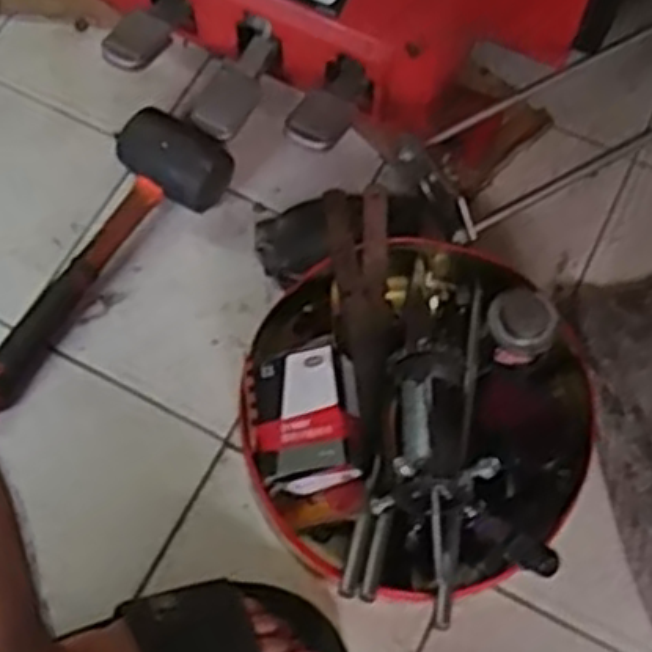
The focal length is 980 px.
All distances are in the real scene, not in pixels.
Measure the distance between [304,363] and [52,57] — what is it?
16.96 inches

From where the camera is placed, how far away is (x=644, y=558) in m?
0.743

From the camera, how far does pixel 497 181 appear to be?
876mm

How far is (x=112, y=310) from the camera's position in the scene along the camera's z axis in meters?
0.809

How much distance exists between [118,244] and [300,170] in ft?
0.576

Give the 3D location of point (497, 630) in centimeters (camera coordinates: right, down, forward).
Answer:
(12.5, 22.2, 74.0)

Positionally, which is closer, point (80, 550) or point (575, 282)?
point (80, 550)

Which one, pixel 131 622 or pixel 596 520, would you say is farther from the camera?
pixel 596 520

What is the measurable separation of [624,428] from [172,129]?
0.444 meters

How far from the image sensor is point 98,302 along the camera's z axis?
31.83 inches

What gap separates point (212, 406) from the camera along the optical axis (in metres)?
0.787

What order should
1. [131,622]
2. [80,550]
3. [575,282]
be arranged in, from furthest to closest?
[575,282], [80,550], [131,622]

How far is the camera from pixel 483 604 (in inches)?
29.39

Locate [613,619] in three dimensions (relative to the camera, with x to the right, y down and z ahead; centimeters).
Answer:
(20.7, 21.0, 72.9)

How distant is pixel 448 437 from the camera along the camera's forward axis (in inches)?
28.38

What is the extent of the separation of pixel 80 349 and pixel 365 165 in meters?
0.298

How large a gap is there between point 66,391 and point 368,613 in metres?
0.290

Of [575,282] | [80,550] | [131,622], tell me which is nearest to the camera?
[131,622]

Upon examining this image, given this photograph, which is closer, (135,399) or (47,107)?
(135,399)

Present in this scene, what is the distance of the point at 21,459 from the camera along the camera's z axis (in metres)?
0.771

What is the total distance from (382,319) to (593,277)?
0.205 meters

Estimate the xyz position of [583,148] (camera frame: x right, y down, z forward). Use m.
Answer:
(0.234, -0.161, 0.881)

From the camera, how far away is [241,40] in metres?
0.857
